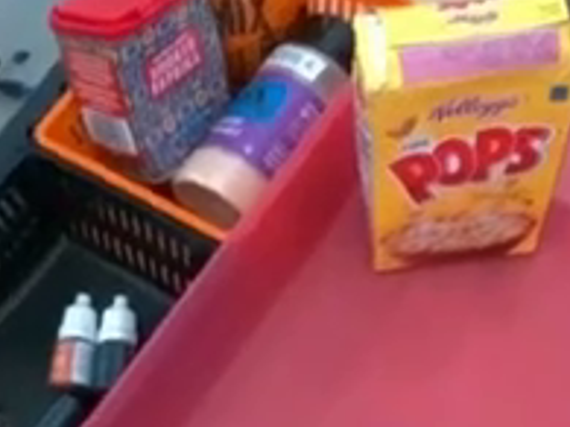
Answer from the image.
Depth of the spot at pixel column 95, row 367 from the viewer? Round it. Write numbers in words.

Forty centimetres.

Depth of the spot at pixel column 387, row 165 from the viewer? Round it. Write numbers in words.

Thirty-seven centimetres.

Depth of the spot at pixel column 241, row 48 from the viewer? Round it. Write numbers in words.

Forty-seven centimetres.

Depth of the spot at pixel column 287, row 384 from the viewer? Round it. Write numbers in words.

Forty-one centimetres.

Depth of the spot at pixel column 226, row 396 from the viewer? Round it. Write numbers in words.

Forty-one centimetres.

Depth of the spot at pixel column 299, row 21 from the viewer? Round it. Write numbers in words.

Forty-seven centimetres.

